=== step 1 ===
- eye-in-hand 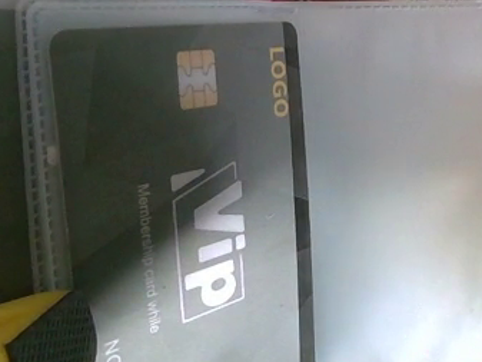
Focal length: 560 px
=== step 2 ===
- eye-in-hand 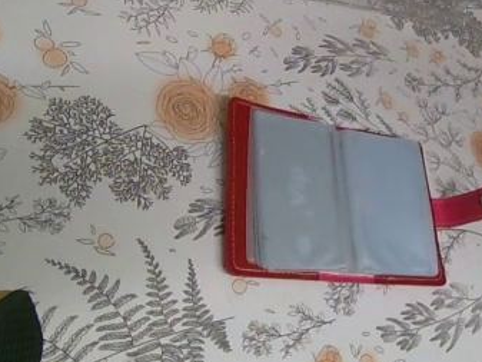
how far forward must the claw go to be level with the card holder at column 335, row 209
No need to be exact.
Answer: 8 inches
